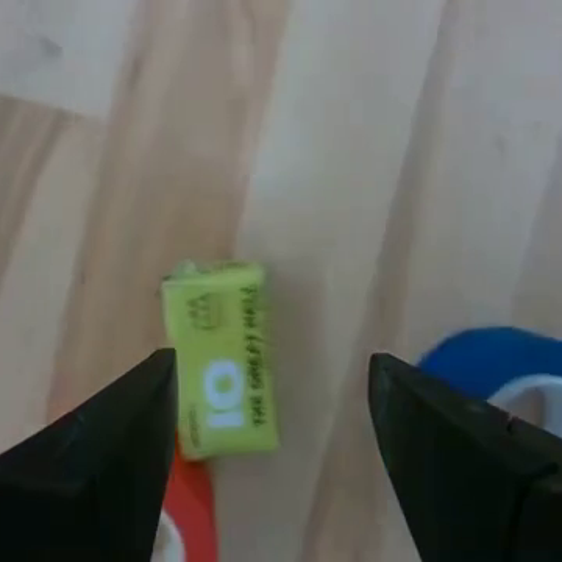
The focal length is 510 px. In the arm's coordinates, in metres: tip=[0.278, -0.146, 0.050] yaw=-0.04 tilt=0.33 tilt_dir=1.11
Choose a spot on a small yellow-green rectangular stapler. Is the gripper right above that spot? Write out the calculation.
Small yellow-green rectangular stapler: pixel (224, 362)
Going straight down, the gripper lands at: (249, 348)
Offset right in the picture ≈ -0.007 m
Offset up in the picture ≈ -0.003 m
Picture right, in the arm's axes = (cos(yaw), sin(yaw)) = (cos(-0.04), sin(-0.04)) = (0.999, -0.040)
Picture up, in the arm's axes = (-sin(yaw), cos(yaw)) = (0.040, 0.999)
Move = offset right * picture right + offset up * picture up = -0.007 * (0.999, -0.040) + (-0.003) * (0.040, 0.999) = (-0.007, -0.003) m
New position = tip + move = (0.278, -0.146) + (-0.007, -0.003) = (0.271, -0.149) m
Length of the move = sqrt((-0.007)^2 + (-0.003)^2) = 0.008 m
Lined up (within 0.02 m)? 0.008 < 0.02, so yes
